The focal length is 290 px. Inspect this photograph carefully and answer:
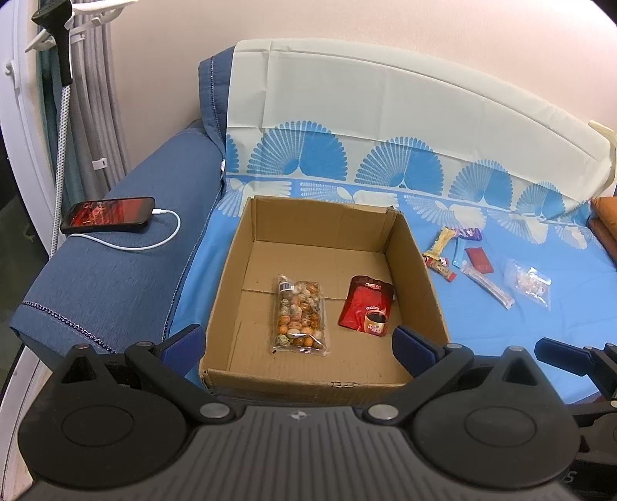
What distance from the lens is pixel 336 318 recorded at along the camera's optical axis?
0.449m

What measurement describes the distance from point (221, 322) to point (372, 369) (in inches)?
8.62

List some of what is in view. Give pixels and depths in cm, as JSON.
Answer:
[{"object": "box", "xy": [417, 269], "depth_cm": 42.4}, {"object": "nut bag", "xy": [299, 314], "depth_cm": 41.5}]

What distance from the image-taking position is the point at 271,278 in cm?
50.2

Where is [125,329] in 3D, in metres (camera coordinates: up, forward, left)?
(-0.090, 0.301, 0.218)

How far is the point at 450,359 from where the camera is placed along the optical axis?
0.273ft

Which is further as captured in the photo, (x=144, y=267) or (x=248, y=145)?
(x=248, y=145)

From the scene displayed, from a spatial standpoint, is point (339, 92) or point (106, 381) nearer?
point (106, 381)

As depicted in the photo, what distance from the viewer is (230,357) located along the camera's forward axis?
374 millimetres

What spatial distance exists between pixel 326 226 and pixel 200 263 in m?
0.259

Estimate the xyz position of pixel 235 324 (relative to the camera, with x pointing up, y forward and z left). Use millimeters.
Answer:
(-102, 420, 99)

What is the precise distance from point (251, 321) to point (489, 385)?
1.292 ft

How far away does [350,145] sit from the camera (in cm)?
73.2

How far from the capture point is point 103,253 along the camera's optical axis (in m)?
0.329

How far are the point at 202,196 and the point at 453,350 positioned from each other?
0.576 m

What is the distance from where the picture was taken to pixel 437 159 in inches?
29.25

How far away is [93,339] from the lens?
254 millimetres

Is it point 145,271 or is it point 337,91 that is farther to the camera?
point 337,91
